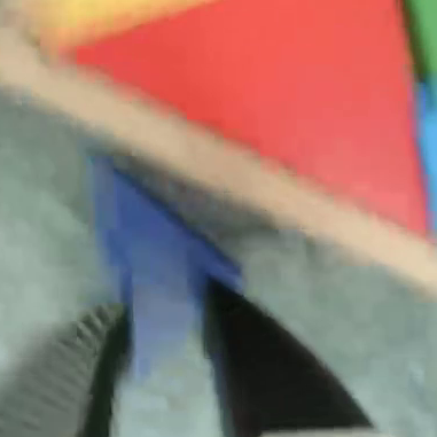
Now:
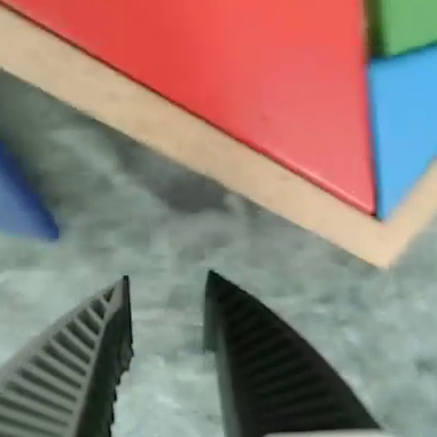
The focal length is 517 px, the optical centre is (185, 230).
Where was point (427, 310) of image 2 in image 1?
out of view
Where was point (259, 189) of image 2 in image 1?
[317, 226]
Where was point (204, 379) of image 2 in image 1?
hidden
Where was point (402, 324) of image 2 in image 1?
out of view
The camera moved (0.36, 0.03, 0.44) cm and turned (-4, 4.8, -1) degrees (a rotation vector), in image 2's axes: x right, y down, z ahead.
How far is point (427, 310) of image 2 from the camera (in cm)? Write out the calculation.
Same point in image 1: out of view, so can't triangulate
Depth ≈ 13.9 cm
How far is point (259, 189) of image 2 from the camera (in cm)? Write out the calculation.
Same point in image 1: (317, 226)
Lens distortion: small
Without the rotation = (317, 226) rotated by (4, -4.8, 1) degrees = (272, 192)
Shift in x = 272 - 259 = 13 px
Pixels from centre = 272 - 185 = 87 px
Depth = (focal length · move right - pixels from centre · move ahead) / shift = (517 · 0.36 - 87 · 0.44) / 13 = (186.12 - 38.28) / 13 = 147.84 / 13 = 11.4 cm
